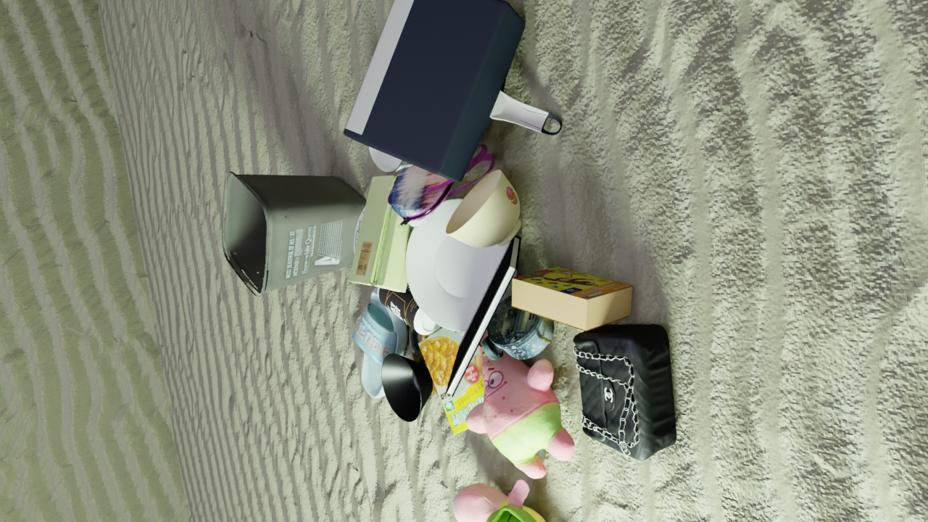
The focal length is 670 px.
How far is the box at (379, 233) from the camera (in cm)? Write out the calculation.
Edge pixels: (393, 175), (370, 286)
True size ≈ 18.9 cm
Apparent size = √((393 - 370)² + (286 - 175)²) = 113 px
Distance from the camera = focal length · true size / apparent size = 670 · 18.9 / 113 = 112.1 cm
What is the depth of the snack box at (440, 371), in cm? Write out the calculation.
Edge pixels: (431, 333), (467, 429)
True size ≈ 16.9 cm
Apparent size = √((467 - 431)² + (429 - 333)²) = 103 px
Distance from the camera = focal length · true size / apparent size = 670 · 16.9 / 103 = 109.9 cm
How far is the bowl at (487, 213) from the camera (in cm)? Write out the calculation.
Edge pixels: (492, 170), (492, 246)
True size ≈ 10.8 cm
Apparent size = 246 - 170 = 76 px
Distance from the camera = focal length · true size / apparent size = 670 · 10.8 / 76 = 95.2 cm
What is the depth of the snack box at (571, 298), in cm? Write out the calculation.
Edge pixels: (511, 283), (631, 314)
True size ≈ 15.9 cm
Apparent size = √((631 - 511)² + (314 - 283)²) = 124 px
Distance from the camera = focal length · true size / apparent size = 670 · 15.9 / 124 = 85.9 cm
